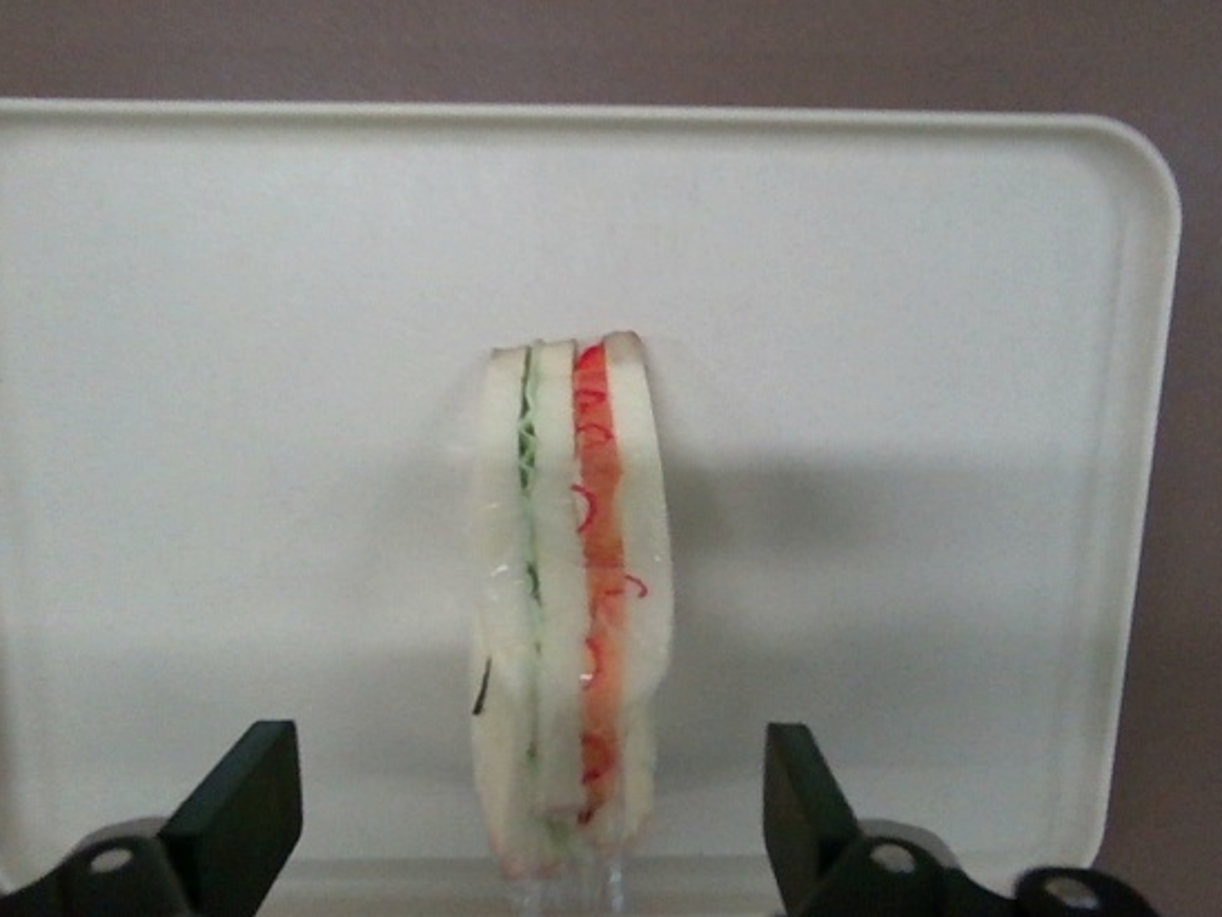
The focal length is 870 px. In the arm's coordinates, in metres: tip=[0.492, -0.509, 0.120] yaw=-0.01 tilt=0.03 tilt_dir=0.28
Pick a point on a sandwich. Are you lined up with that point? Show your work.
Sandwich: pixel (564, 599)
Where the gripper would land: (544, 671)
Error right in the picture ≈ 0.004 m
Error up in the picture ≈ 0.014 m
Picture right, in the arm's axes = (cos(yaw), sin(yaw)) = (cos(-0.01), sin(-0.01)) = (1.000, -0.010)
Picture up, in the arm's axes = (-sin(yaw), cos(yaw)) = (0.010, 1.000)
Move = error right × picture right + error up × picture up = 0.004 × (1.000, -0.010) + 0.014 × (0.010, 1.000) = (0.004, 0.014) m
Target = tip + move = (0.492, -0.509) + (0.004, 0.014) = (0.496, -0.495) m
Length of the move = √(0.004² + 0.014²) = 0.015 m
Lined up (within 0.02 m)? 0.015 < 0.02, so yes
